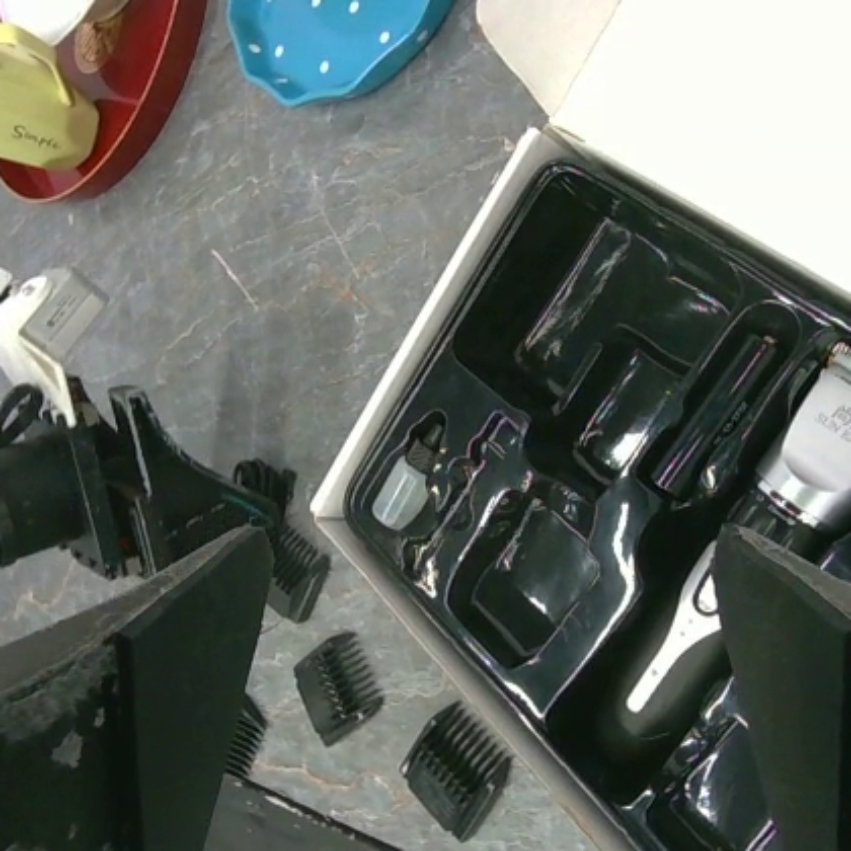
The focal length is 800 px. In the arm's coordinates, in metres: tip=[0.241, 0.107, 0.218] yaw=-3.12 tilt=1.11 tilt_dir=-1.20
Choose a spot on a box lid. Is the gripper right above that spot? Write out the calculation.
Box lid: at (791, 90)
Where the gripper would land: (741, 545)
Offset right in the picture ~ 0.028 m
Offset up in the picture ~ 0.153 m
Picture right, in the arm's axes = (cos(yaw), sin(yaw)) = (cos(-3.12), sin(-3.12)) = (-1.000, -0.022)
Picture up, in the arm's axes = (-sin(yaw), cos(yaw)) = (0.022, -1.000)
Move = offset right * picture right + offset up * picture up = 0.028 * (-1.000, -0.022) + 0.153 * (0.022, -1.000) = (-0.025, -0.154) m
Target = tip + move = (0.241, 0.107) + (-0.025, -0.154) = (0.216, -0.047) m
Length of the move = sqrt((-0.025)**2 + (-0.154)**2) = 0.156 m
Lined up (within 0.02 m)? 0.156 >= 0.02, so no
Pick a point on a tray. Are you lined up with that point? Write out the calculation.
Tray: at (327, 19)
Where the gripper would land: (741, 545)
Offset right in the picture ~ -0.247 m
Offset up in the picture ~ 0.318 m
Picture right, in the arm's axes = (cos(yaw), sin(yaw)) = (cos(-3.12), sin(-3.12)) = (-1.000, -0.022)
Picture up, in the arm's axes = (-sin(yaw), cos(yaw)) = (0.022, -1.000)
Move = offset right * picture right + offset up * picture up = -0.247 * (-1.000, -0.022) + 0.318 * (0.022, -1.000) = (0.254, -0.313) m
Target = tip + move = (0.241, 0.107) + (0.254, -0.313) = (0.495, -0.206) m
Length of the move = sqrt(0.254**2 + (-0.313)**2) = 0.403 m
Lined up (within 0.02 m)? 0.403 >= 0.02, so no
